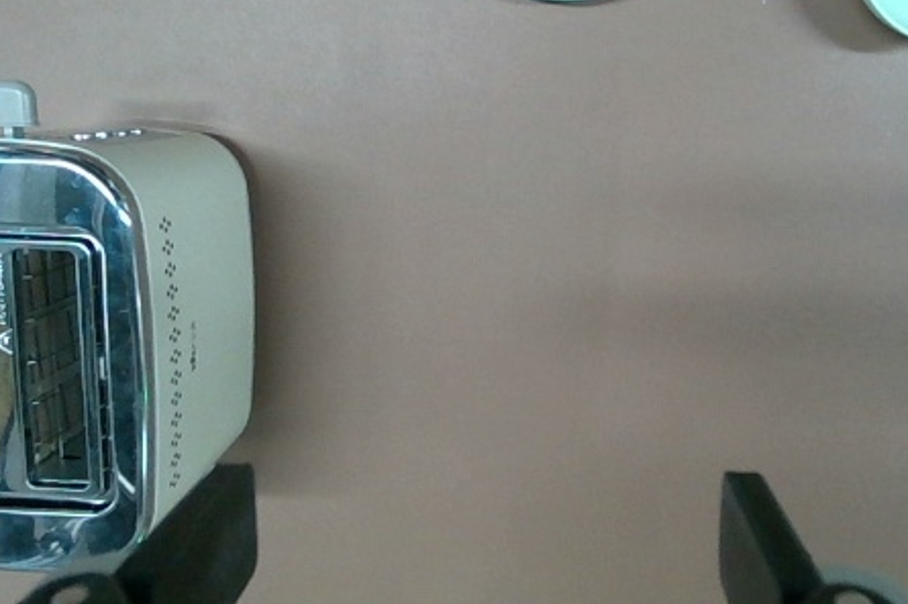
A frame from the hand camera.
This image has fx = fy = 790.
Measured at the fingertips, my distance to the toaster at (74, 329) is 39.4 cm.
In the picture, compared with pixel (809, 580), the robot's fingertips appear higher.
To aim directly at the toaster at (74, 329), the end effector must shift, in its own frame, down.
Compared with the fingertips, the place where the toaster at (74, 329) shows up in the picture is higher.
